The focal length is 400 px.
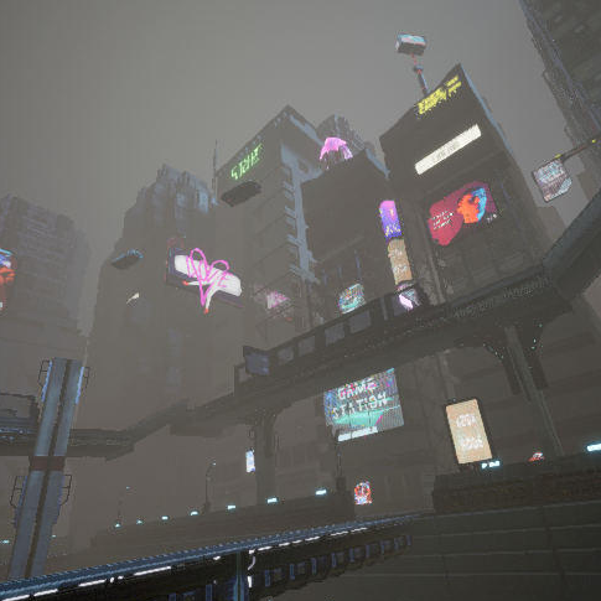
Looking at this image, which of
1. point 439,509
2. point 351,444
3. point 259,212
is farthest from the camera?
point 259,212

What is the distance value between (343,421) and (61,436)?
25.3 meters

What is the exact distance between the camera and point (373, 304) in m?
31.0

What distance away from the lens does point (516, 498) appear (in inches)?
793

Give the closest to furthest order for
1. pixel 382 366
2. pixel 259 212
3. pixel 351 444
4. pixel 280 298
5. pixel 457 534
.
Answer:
pixel 457 534
pixel 382 366
pixel 351 444
pixel 280 298
pixel 259 212

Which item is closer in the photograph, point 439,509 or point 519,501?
point 519,501

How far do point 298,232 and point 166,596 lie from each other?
60.8 metres

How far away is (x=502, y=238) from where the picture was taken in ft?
120

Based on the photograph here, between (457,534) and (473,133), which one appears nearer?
(457,534)

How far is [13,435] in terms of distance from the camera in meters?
32.6

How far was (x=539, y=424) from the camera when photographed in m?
22.3

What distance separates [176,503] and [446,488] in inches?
2275

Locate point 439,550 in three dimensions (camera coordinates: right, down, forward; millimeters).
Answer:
(7939, 14198, 21630)

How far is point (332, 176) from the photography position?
183 feet

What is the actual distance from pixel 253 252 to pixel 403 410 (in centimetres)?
4485

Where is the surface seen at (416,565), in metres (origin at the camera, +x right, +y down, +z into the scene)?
(6.84, 15.42, 22.27)

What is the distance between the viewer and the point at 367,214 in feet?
165

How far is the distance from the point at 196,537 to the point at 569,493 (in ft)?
108

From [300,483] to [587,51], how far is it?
2144 inches

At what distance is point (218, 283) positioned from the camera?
68491 mm

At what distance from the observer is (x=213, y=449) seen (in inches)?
2613

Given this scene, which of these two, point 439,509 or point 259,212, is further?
point 259,212

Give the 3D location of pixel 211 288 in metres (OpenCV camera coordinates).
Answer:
(-14.35, -2.02, 67.05)
